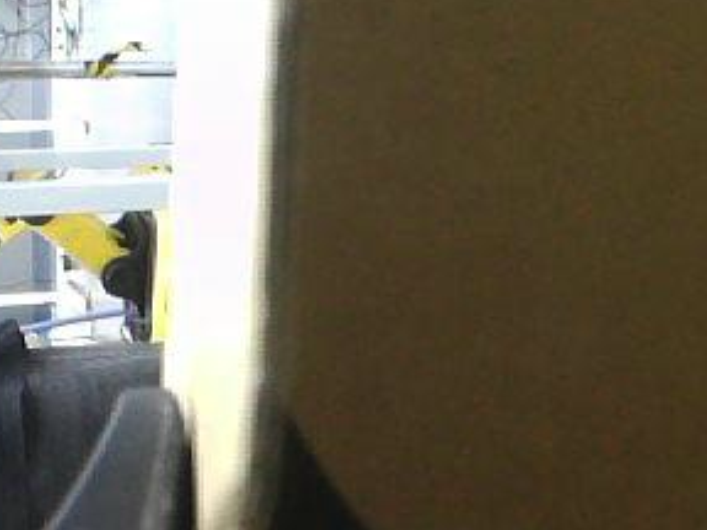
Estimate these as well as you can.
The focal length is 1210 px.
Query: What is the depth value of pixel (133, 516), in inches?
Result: 3.6 in
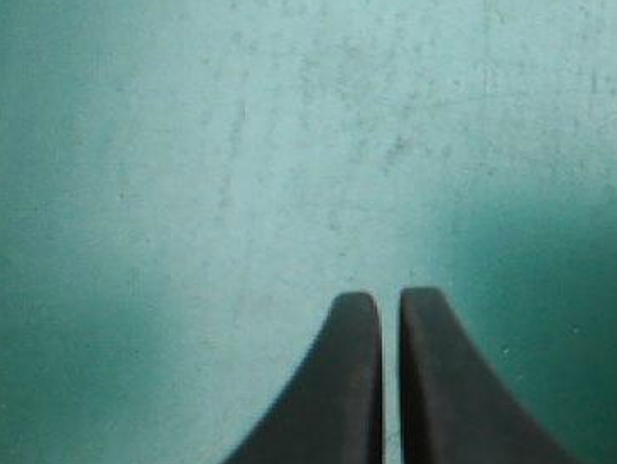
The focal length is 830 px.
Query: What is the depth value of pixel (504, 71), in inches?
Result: 11.7 in
